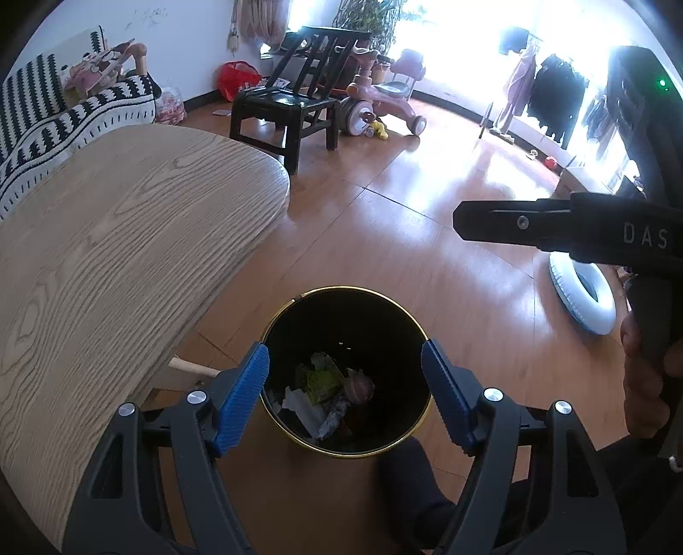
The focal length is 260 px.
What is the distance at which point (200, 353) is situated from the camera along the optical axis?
0.538 m

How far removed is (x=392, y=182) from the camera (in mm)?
1086

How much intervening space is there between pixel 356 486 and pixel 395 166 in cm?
126.4

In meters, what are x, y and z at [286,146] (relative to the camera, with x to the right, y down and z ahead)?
(-0.225, -0.517, 0.934)

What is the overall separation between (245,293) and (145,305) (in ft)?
1.766

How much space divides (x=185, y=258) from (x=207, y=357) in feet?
1.551

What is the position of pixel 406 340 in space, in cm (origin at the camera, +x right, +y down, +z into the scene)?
(10.2, 10.2, 40.3)

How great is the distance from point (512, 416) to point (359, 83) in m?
1.499

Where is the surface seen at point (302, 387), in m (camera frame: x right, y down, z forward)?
(-0.080, 0.216, 0.479)

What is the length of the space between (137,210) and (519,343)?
0.944 metres

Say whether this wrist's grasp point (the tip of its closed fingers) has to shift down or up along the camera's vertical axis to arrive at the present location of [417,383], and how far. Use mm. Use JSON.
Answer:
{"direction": "down", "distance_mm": 128}

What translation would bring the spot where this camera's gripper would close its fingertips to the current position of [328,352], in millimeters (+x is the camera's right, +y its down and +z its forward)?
(-31, 124, 405)

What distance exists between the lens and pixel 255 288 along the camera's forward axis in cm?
67.0

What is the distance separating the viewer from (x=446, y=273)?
80.6 cm

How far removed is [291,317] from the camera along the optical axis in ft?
1.240

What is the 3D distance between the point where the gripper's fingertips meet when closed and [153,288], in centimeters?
13.1

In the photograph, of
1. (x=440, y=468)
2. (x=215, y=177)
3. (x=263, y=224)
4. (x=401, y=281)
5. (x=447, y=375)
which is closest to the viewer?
(x=447, y=375)

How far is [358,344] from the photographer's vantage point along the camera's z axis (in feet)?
1.667

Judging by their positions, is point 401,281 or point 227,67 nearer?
point 401,281

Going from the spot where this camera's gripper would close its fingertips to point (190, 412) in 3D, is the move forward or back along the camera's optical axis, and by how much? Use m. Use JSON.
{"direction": "back", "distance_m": 0.070}

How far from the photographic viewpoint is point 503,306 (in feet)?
2.500

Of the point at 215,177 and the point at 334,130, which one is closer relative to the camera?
the point at 215,177

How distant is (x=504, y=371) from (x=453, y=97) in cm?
296.9

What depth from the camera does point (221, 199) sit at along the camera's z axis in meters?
0.204

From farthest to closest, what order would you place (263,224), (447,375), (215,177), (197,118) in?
(197,118) > (215,177) > (263,224) > (447,375)

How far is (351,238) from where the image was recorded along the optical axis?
834 millimetres

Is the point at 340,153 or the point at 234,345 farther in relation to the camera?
the point at 340,153
